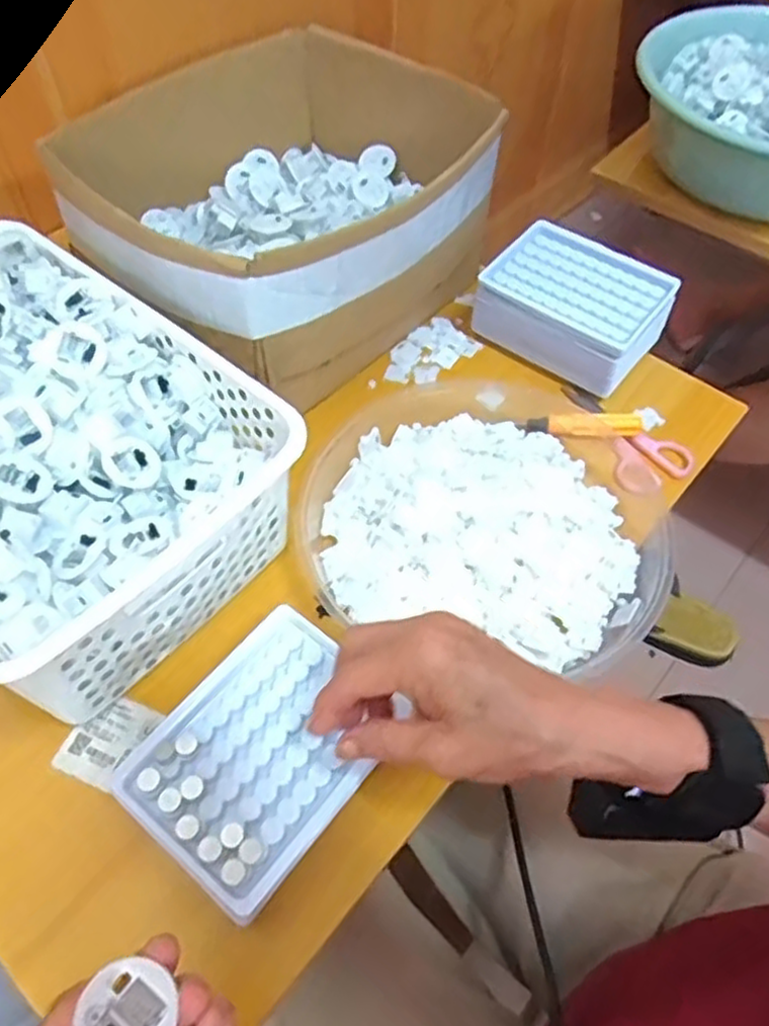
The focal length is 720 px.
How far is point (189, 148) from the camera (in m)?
0.502
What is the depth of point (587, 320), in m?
0.565
